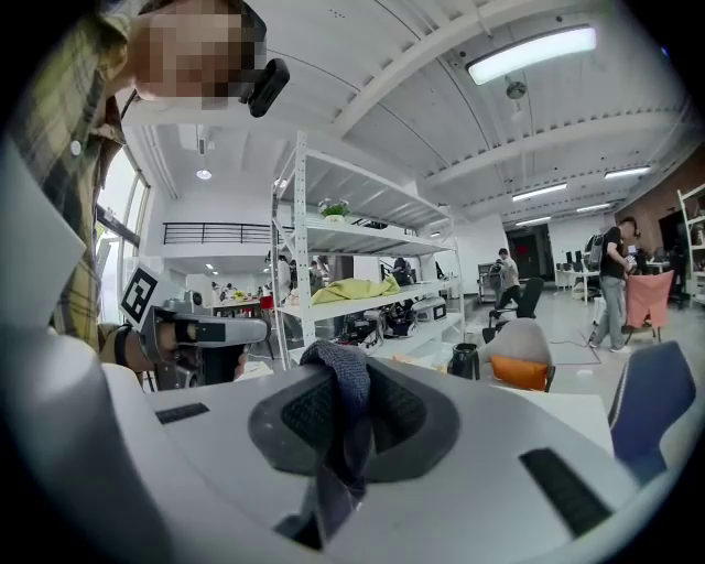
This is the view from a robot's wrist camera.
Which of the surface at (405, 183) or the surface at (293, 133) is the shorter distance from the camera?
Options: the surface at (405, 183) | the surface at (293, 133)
the surface at (293, 133)
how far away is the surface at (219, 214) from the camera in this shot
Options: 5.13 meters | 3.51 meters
5.13 meters
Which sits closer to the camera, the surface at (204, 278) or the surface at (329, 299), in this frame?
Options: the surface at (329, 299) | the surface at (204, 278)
the surface at (329, 299)
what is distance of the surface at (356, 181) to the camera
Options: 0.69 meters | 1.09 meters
1.09 meters
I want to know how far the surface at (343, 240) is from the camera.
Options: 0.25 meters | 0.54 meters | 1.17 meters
1.17 meters
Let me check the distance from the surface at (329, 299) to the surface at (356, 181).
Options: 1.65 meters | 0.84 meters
0.84 meters
